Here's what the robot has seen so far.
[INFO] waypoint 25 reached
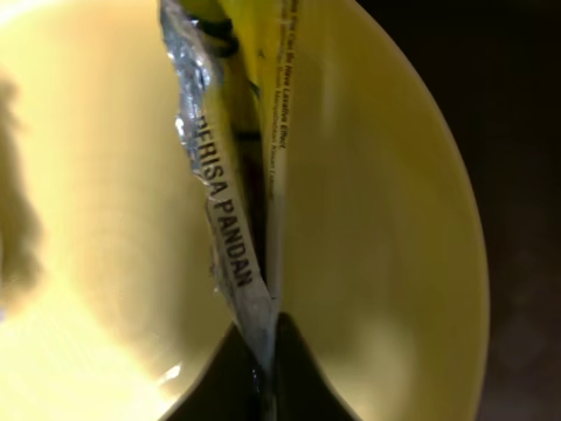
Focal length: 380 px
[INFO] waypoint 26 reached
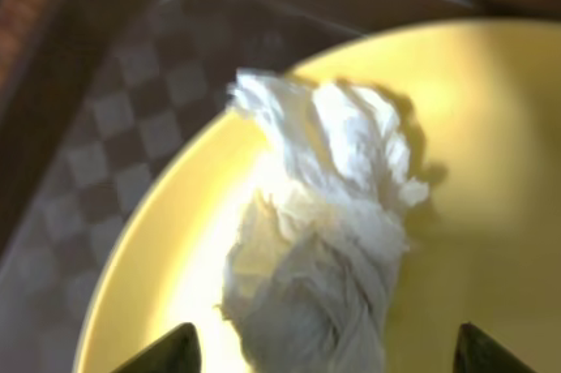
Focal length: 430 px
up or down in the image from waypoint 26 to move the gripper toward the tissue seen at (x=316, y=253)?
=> Up.
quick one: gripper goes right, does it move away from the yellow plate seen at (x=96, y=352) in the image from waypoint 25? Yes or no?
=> Yes.
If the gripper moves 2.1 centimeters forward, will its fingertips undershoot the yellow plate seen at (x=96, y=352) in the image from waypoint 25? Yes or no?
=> No.
